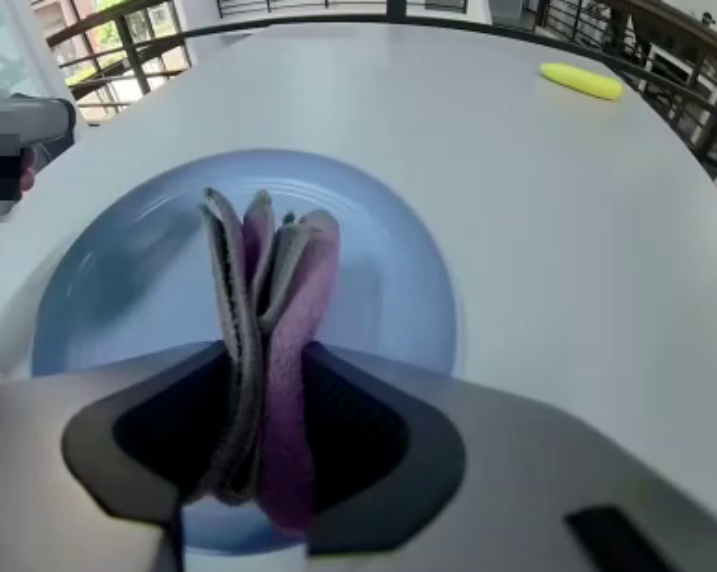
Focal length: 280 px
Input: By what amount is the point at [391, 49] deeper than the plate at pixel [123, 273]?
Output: ~30.2 cm
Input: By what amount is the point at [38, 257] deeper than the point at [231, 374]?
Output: ~6.7 cm
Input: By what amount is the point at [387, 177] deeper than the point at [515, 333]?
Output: ~6.5 cm
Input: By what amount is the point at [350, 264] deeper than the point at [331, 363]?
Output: ~8.7 cm
